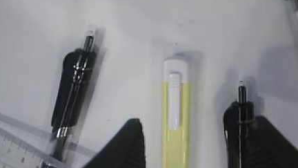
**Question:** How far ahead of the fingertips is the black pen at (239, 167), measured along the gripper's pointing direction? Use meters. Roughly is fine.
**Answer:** Approx. 0.04 meters.

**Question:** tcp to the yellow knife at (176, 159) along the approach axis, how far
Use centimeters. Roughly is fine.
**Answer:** Approx. 4 centimeters.

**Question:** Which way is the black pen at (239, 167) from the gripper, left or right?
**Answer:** Right.

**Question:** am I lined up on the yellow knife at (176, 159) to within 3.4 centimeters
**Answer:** Nope.

